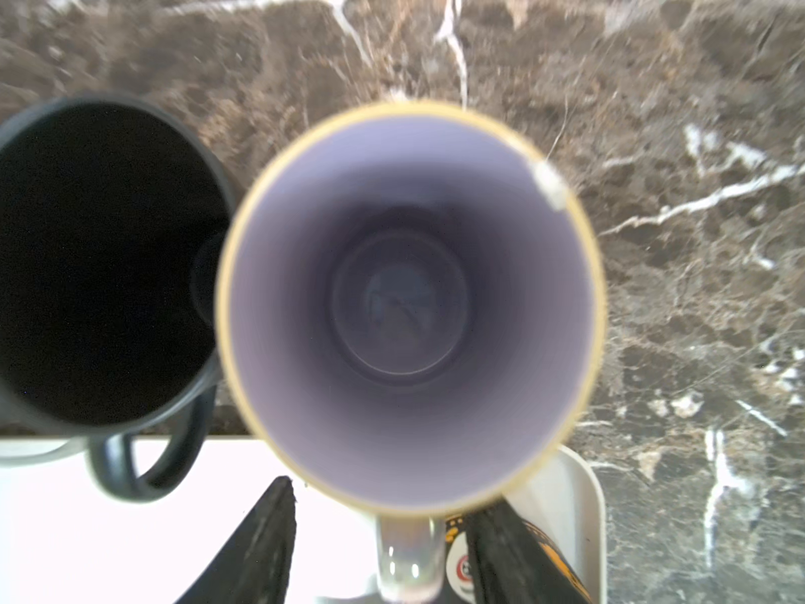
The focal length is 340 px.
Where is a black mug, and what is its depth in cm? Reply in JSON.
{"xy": [90, 217], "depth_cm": 12.2}
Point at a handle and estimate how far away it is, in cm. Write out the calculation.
Location: (409, 537)
Edges: (378, 560), (444, 560)
Size in the image = 444 - 378 = 66 px
Real size ≈ 1.8 cm
Distance from the camera = focal length * real size / size in the image = 340 * 1.8 / 66 = 9.3 cm
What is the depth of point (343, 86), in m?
0.193
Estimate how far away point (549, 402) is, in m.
0.077
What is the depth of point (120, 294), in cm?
14.0
